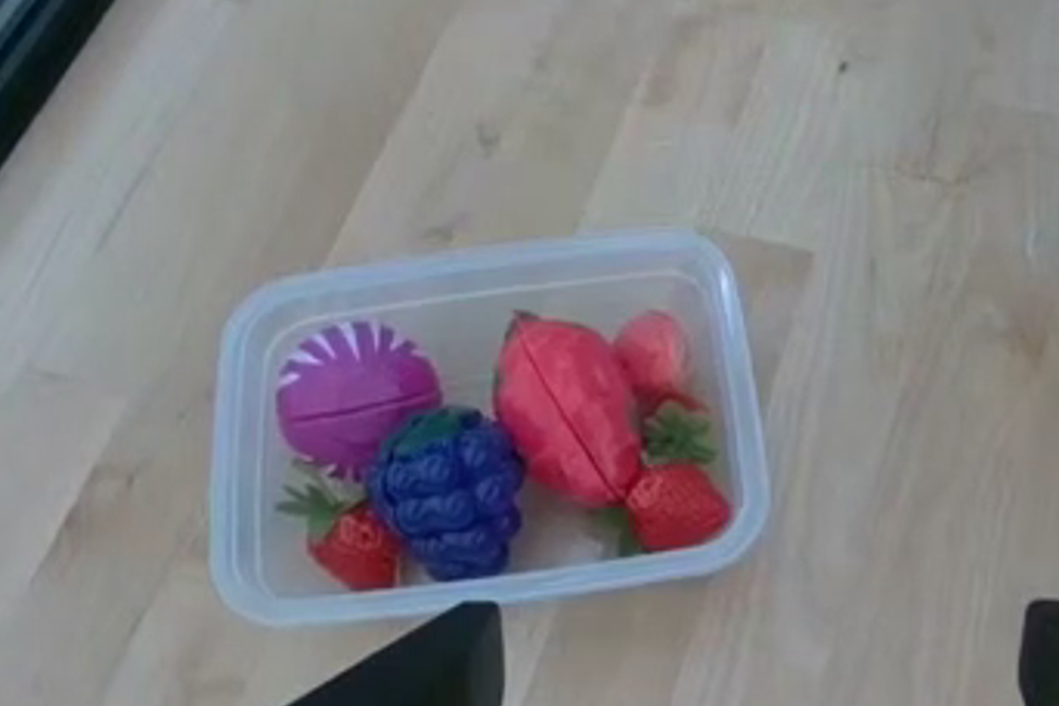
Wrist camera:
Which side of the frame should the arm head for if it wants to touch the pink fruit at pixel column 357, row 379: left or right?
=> left
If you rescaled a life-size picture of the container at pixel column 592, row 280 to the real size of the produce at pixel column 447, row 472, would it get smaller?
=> yes
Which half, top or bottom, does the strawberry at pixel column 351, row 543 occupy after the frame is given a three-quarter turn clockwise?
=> bottom
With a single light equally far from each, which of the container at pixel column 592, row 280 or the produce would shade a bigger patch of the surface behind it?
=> the container
